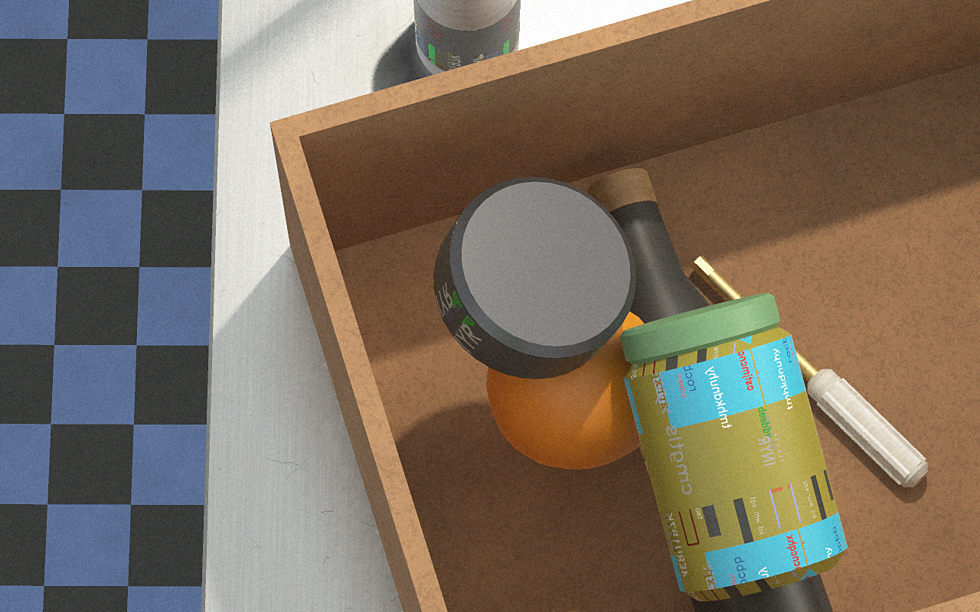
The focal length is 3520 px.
What is the distance between the camera and point (929, 546) in meters?
1.65 meters.
What is the distance between the camera and the jar at (732, 449) in meters?
1.51 meters.
What is the distance between the camera and the screwdriver at (843, 404) in meters?
1.66 meters.
